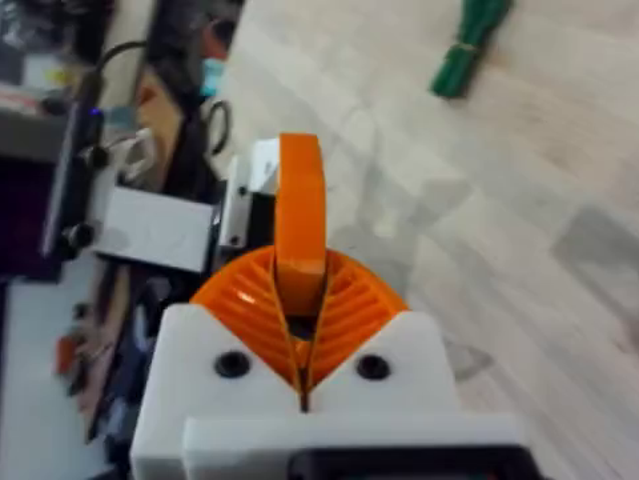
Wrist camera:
The straight-line distance between the surface at (365, 43) and the surface at (8, 452) is 2341 mm.
Comparing the surface at (427, 208) and the surface at (220, 107), the smaller distance from the camera belongs to the surface at (427, 208).
As the crow flies, the surface at (220, 107) to the surface at (11, 111) is 2667 mm.
In this image, the depth of the surface at (8, 452) is roughly 2051 mm.
In this photo, of the surface at (450, 112) and the surface at (11, 111), the more distant one is the surface at (11, 111).
The surface at (538, 351) lies at roughly 364 mm from the camera.
The surface at (450, 112) and the surface at (538, 351) are 224 mm apart.
The z-distance from the camera to the surface at (365, 43) is 578 mm.
